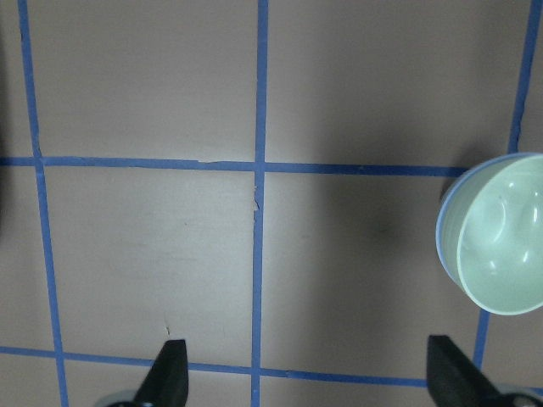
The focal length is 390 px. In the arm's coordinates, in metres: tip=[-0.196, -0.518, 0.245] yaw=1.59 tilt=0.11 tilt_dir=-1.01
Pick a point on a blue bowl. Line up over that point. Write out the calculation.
Blue bowl: pixel (444, 242)
Going straight down, the gripper lands at: (311, 218)
Offset right in the image ≈ 0.112 m
Offset up in the image ≈ -0.006 m
Image right, in the arm's axes = (cos(yaw), sin(yaw)) = (cos(1.59), sin(1.59)) = (-0.019, 1.000)
Image up, in the arm's axes = (-sin(yaw), cos(yaw)) = (-1.000, -0.019)
Move = offset right × image right + offset up × image up = 0.112 × (-0.019, 1.000) + (-0.006) × (-1.000, -0.019) = (0.004, 0.112) m
Target = tip + move = (-0.196, -0.518) + (0.004, 0.112) = (-0.192, -0.406) m
Length of the move = √(0.004² + 0.112²) = 0.112 m
Already lined up (within 0.02 m)? 0.112 ≥ 0.02, so no
